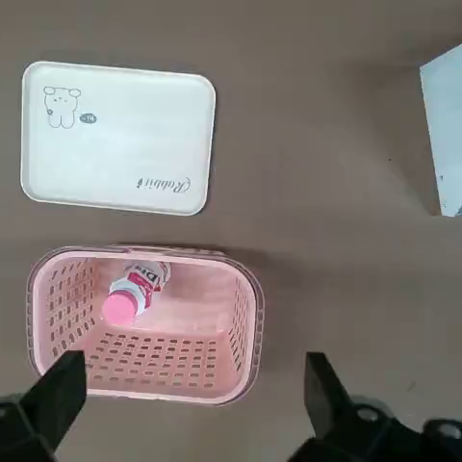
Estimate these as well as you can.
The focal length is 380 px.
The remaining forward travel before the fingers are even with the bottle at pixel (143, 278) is 33.6 centimeters.
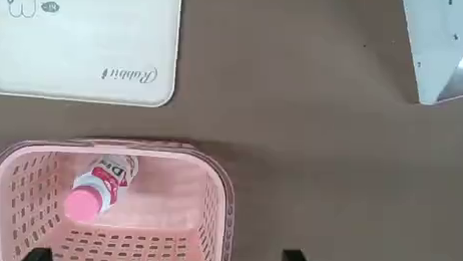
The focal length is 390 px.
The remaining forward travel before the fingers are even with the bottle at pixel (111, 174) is 33.8 centimeters.
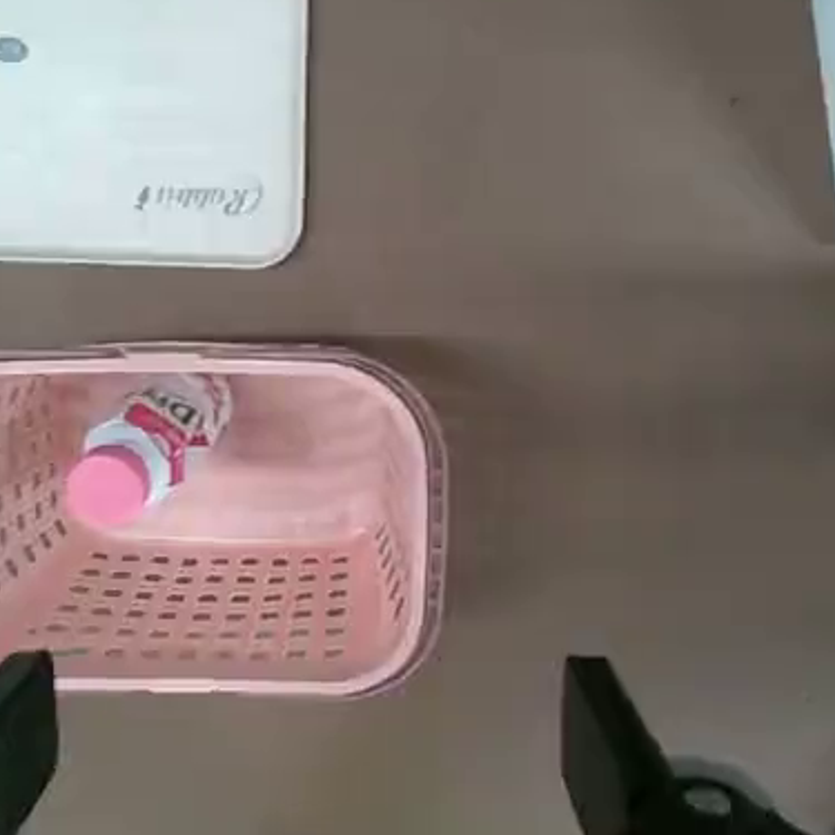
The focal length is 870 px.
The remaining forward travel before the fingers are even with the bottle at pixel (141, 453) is 28.9 centimeters.
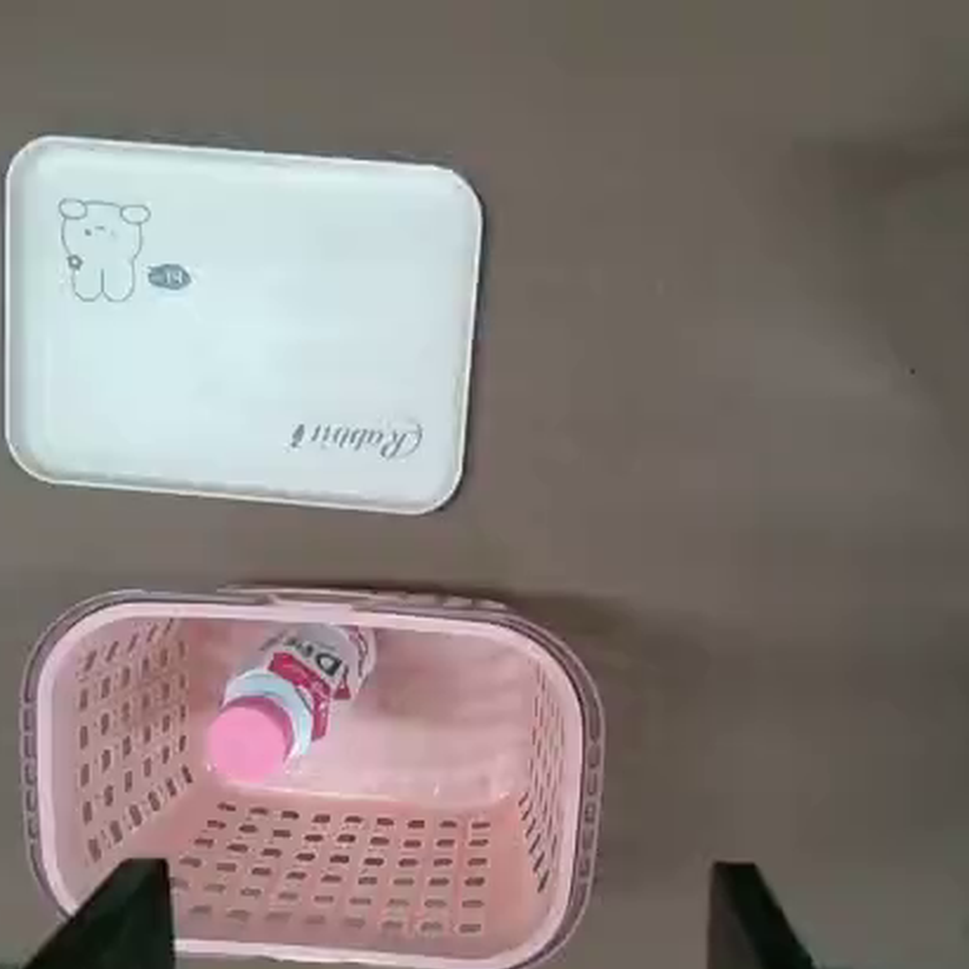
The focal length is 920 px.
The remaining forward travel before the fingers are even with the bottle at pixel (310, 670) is 33.4 centimeters.
